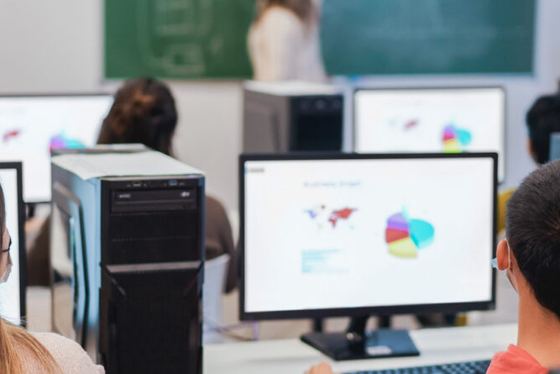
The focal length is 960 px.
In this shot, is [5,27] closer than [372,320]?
No

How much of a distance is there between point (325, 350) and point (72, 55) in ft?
8.66

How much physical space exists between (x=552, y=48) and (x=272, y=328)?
10.0ft

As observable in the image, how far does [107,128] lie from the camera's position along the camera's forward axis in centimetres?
255

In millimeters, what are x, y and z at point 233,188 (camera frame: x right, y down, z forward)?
(-225, 8, 4686)

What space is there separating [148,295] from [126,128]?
37.7 inches

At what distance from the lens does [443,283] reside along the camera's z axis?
2051 mm

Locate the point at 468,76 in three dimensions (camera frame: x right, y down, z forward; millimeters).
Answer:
(995, -586, 5100)

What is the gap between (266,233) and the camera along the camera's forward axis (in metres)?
1.96

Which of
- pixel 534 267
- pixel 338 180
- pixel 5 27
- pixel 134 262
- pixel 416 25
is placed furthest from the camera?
pixel 416 25

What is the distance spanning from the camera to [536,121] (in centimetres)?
307

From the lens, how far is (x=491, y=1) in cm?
508

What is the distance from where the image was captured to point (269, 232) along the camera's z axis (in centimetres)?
196

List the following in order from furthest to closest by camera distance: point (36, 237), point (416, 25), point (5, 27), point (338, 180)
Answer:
1. point (416, 25)
2. point (5, 27)
3. point (36, 237)
4. point (338, 180)

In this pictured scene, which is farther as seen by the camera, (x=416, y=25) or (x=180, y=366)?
(x=416, y=25)

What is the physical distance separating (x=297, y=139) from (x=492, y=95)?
108 centimetres

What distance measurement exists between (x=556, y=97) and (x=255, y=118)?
968mm

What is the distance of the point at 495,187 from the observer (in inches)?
81.2

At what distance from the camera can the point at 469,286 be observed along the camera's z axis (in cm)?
207

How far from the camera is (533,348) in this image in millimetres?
1270

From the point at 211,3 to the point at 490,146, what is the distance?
159 cm

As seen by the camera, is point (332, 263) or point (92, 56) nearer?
point (332, 263)

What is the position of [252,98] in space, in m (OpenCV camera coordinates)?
(-0.09, -0.29, 3.22)
